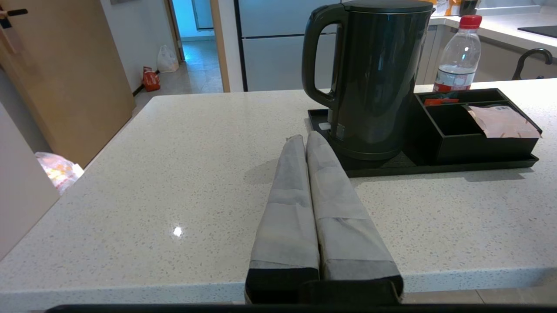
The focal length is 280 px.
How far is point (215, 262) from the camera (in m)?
0.346
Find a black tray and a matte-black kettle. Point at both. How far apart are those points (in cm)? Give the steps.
Black tray: at (409, 163), depth ≈ 50.0 cm
Matte-black kettle: at (381, 27), depth ≈ 39.0 cm
Difference in the image plane ≈ 20.9 cm
Depth difference = 50.0 − 39.0 = 11.0 cm
Straight-line distance = √(difference in the image plane² + depth difference²) = √(20.9² + 11.0²) = 23.6 cm
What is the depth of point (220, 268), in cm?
33.9
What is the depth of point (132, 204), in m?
0.435
